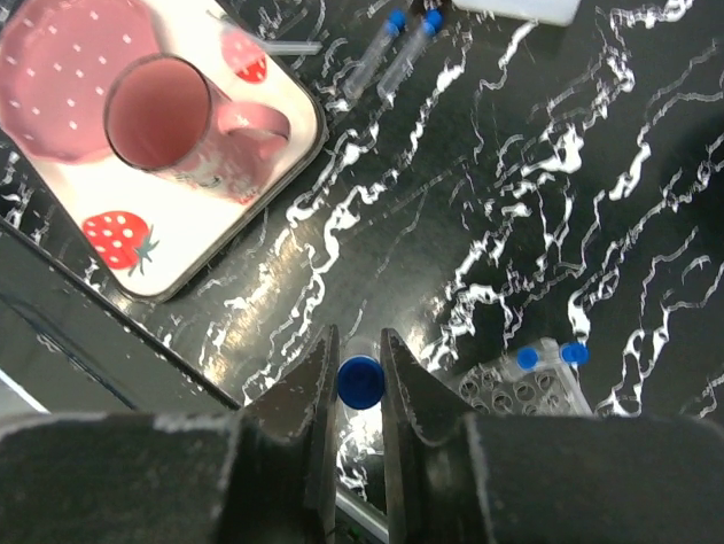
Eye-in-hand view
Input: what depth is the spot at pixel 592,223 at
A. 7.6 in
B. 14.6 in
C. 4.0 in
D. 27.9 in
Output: B.
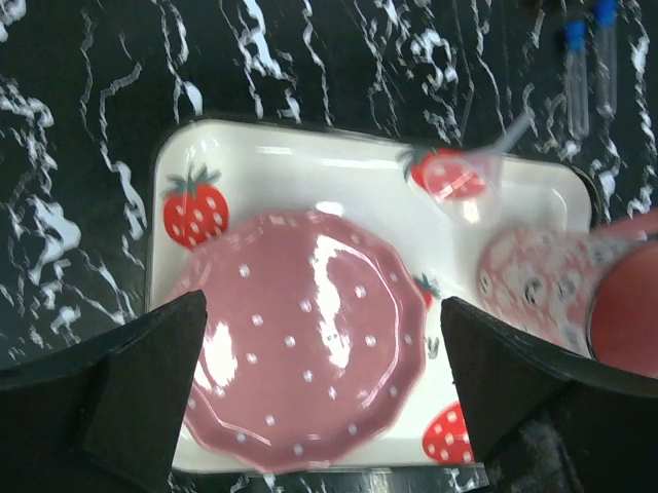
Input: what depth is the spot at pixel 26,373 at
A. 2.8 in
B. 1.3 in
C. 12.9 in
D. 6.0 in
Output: A.
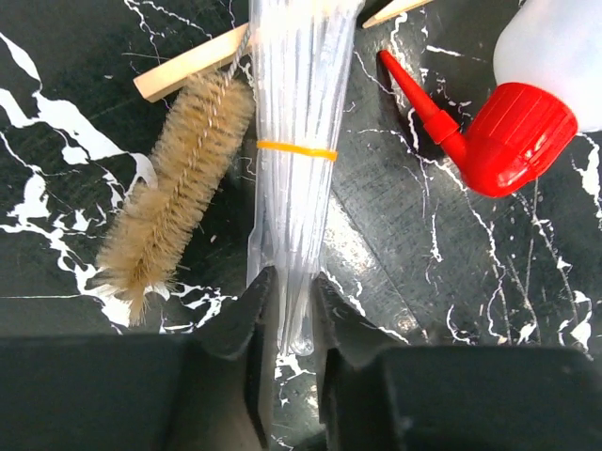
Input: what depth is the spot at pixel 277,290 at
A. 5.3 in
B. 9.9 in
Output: A.
